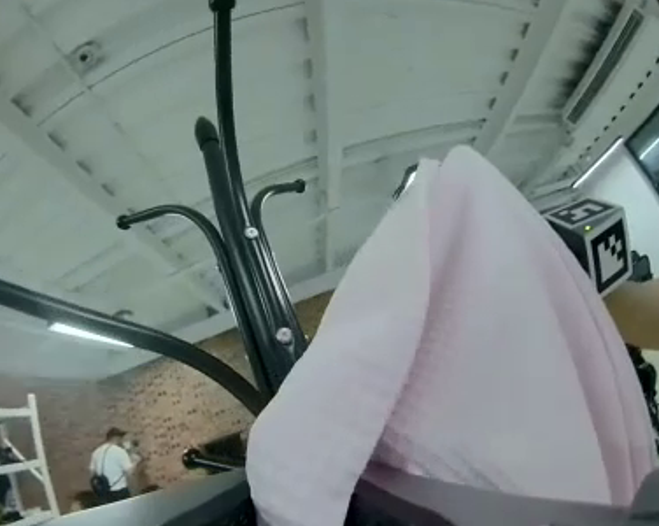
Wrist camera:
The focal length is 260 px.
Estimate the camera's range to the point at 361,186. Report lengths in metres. 2.571 m
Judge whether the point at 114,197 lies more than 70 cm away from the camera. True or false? true
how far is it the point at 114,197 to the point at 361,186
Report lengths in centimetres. 204.1 cm
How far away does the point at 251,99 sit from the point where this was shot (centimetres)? 140.2 cm
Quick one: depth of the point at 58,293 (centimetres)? 164.6 cm
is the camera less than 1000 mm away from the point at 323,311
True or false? false
